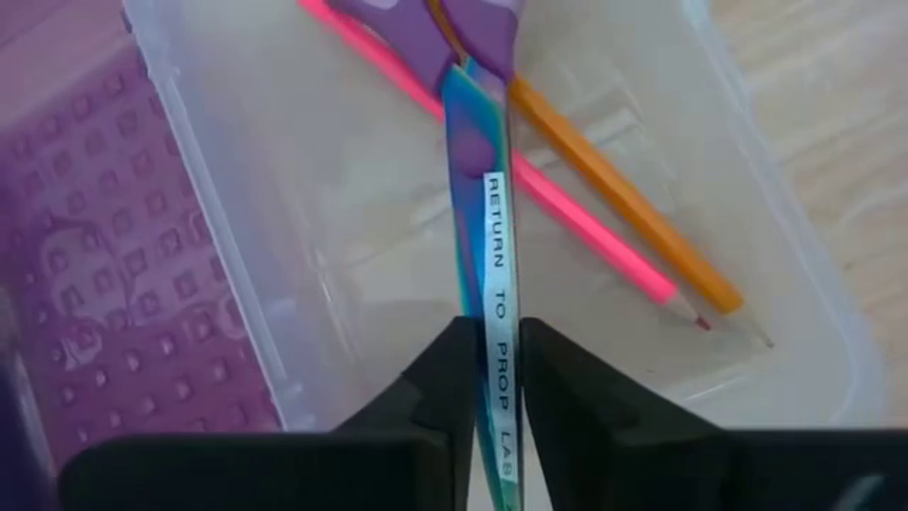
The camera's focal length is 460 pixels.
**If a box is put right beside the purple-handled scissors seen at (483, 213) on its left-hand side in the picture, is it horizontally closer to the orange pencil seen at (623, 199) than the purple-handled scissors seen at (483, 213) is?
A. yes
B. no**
B. no

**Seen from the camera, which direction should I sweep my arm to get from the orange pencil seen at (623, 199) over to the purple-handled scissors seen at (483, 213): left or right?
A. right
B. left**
B. left

